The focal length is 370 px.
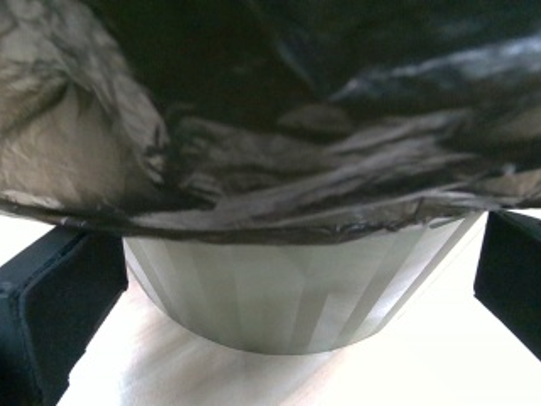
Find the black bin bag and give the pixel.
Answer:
[264,127]

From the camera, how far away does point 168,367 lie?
0.447 ft

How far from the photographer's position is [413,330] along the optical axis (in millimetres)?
150

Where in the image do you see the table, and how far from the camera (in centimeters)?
(431, 373), 14.0 centimeters

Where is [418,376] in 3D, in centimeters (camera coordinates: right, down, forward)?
(5.6, 6.6, 13.9)

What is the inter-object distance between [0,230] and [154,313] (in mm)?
96

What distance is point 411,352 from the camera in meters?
0.145

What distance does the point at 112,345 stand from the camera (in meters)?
0.133

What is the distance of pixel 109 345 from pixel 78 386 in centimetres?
1.7

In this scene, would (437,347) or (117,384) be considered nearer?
(117,384)

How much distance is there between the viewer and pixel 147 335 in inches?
5.49

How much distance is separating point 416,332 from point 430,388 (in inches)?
0.83

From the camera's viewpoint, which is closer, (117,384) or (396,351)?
(117,384)

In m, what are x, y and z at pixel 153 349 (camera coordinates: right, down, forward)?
(-0.044, 0.055, 0.137)

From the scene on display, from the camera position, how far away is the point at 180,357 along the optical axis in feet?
0.442

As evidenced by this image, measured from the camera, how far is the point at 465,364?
14.3cm

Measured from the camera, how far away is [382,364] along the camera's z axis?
14.2 centimetres

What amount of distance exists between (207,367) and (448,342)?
0.317 feet

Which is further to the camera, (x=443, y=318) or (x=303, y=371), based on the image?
(x=443, y=318)
